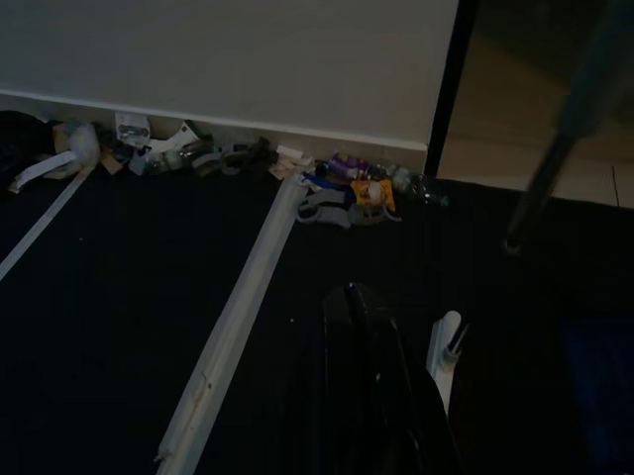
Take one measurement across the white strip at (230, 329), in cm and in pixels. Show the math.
Physical size ≈ 4.6 cm
Opposite edges: (216, 323), (247, 336)
Apparent size = √((247 − 216)² + (336 − 323)²) = 34 px
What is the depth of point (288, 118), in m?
0.65
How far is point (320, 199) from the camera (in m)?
0.63
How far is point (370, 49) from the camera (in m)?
0.53
